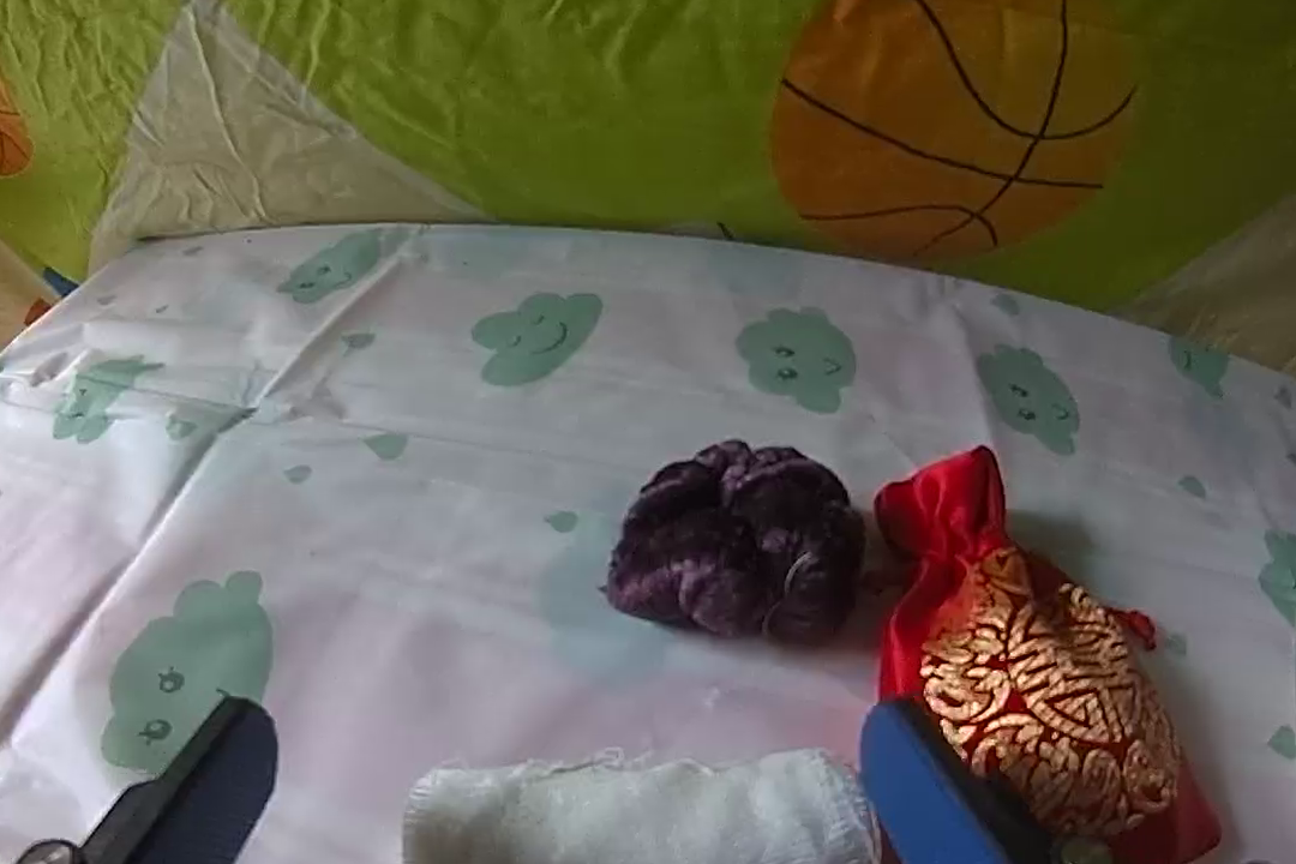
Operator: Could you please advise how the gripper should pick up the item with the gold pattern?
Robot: Gently, by its gathered neck
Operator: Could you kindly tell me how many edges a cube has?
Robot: Twelve edges
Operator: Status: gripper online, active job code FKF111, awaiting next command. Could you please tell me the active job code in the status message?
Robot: The active job code is FKF111.
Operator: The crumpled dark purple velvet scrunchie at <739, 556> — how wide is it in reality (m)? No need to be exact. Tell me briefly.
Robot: Probably around 0.06 meters.
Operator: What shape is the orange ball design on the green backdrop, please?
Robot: Round, like a circle
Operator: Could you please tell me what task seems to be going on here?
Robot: Picking up or sorting soft items
